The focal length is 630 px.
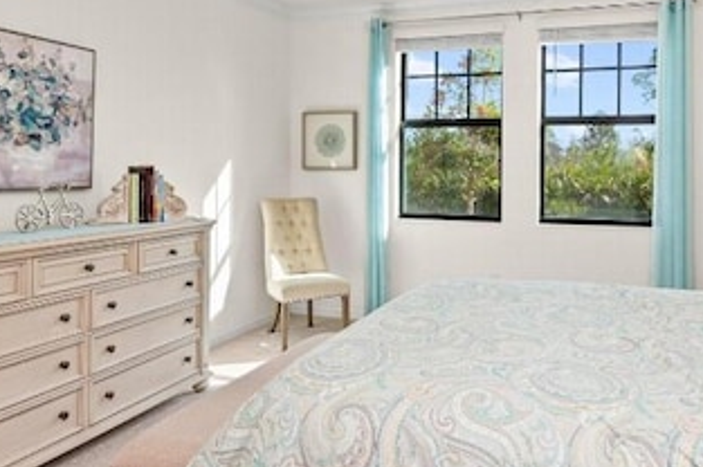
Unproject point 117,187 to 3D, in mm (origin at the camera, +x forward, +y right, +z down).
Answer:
(3504, -1201, -267)

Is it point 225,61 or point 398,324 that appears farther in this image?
point 225,61

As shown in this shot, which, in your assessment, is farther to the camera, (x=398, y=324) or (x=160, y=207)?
(x=160, y=207)

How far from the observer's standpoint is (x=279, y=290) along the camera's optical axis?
437 cm

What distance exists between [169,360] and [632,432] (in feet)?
8.80

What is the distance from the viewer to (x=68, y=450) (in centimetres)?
298

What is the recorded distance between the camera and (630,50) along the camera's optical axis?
4173mm

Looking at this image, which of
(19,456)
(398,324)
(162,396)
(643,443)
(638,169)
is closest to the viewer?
(643,443)

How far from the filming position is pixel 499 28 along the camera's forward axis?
14.6 feet

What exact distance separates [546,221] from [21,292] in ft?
10.8

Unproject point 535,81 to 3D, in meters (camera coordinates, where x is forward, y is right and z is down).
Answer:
(4.40, 1.37, -1.12)

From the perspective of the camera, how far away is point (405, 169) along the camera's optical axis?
504 cm

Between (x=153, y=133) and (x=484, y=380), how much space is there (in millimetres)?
2909

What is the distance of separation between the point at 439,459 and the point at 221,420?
834mm

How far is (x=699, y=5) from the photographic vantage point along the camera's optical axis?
3787mm

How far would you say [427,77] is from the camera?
4.90m

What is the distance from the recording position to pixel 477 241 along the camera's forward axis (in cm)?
475

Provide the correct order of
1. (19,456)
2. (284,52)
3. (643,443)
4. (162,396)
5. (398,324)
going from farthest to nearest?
(284,52), (162,396), (19,456), (398,324), (643,443)

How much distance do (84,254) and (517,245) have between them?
2.91 metres

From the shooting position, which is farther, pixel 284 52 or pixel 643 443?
pixel 284 52

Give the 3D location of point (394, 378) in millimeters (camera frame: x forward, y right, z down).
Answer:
(1662, 122, 360)

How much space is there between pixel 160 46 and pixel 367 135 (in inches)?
66.4

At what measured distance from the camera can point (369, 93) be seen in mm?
4852
